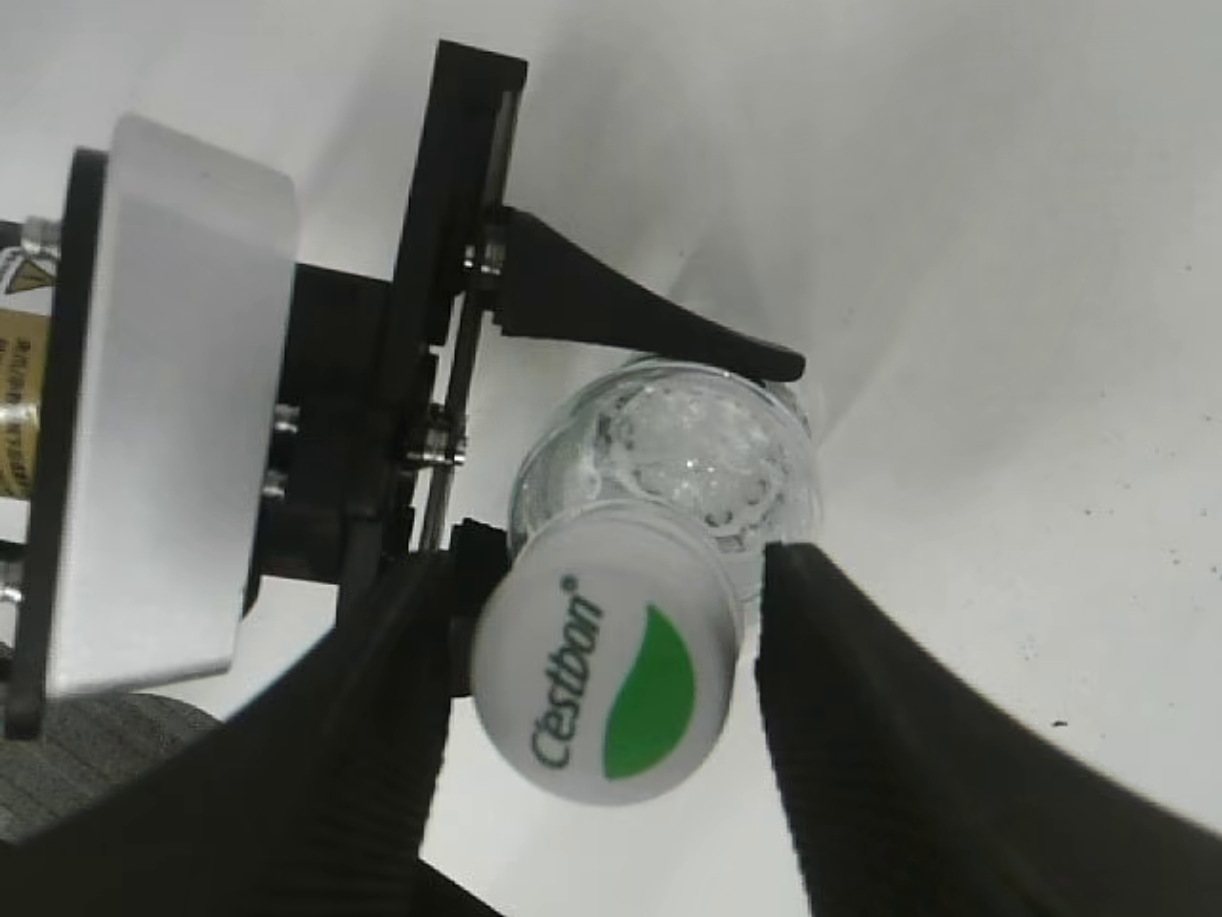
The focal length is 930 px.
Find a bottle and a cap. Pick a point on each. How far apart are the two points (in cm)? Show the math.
Bottle: at (659, 482), depth ≈ 16.7 cm
Cap: at (608, 635), depth ≈ 10.9 cm
Difference across the image ≈ 1.7 cm
Depth difference = 16.7 - 10.9 = 5.8 cm
Straight-line distance = √(difference across the image² + depth difference²) = √(1.7² + 5.8²) = 6.0 cm
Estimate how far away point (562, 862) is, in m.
0.32
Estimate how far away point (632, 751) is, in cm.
11.0
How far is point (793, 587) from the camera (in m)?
0.10
